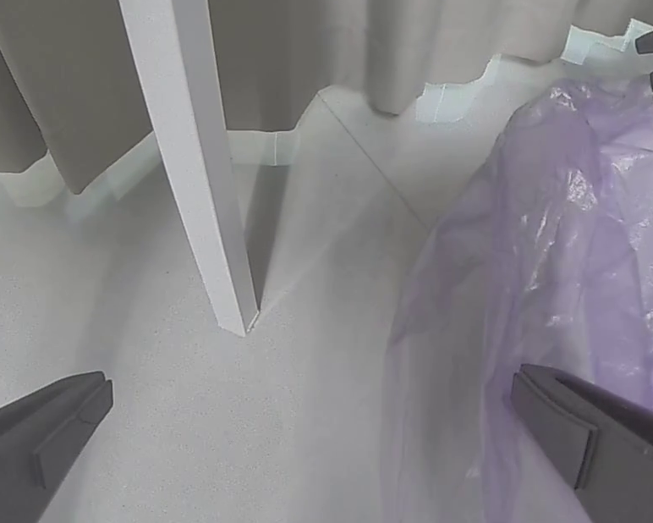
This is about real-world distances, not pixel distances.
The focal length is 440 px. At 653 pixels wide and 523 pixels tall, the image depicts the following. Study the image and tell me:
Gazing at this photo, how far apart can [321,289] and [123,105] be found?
28.0 centimetres

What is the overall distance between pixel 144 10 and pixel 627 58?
0.864 metres

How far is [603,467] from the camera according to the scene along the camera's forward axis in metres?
0.067

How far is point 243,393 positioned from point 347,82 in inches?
13.98

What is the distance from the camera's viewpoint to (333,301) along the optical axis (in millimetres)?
383

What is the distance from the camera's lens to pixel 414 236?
0.435 m

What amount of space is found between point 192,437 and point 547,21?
64.3 cm

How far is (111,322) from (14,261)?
139 mm

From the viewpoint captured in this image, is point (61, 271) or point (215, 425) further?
point (61, 271)

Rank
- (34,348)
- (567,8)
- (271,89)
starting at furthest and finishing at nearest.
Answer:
(567,8) → (271,89) → (34,348)

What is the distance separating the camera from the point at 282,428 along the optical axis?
0.321 meters

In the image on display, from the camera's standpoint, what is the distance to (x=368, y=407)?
33.3cm

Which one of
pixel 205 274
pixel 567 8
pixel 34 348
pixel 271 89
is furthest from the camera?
pixel 567 8

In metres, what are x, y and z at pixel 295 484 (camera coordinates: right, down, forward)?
(-0.020, 0.157, 0.300)

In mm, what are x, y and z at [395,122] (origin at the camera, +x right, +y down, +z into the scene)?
(90, -175, 540)

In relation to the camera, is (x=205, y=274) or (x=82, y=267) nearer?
(x=205, y=274)

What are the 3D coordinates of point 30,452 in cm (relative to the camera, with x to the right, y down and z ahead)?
(-5.3, 3.8, 6.9)

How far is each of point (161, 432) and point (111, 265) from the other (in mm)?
167

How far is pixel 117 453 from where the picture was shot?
0.301 m

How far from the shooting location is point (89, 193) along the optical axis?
1.454 feet

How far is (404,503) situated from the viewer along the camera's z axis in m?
0.296

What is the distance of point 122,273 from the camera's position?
38.6 cm

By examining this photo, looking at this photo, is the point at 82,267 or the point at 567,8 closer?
the point at 82,267
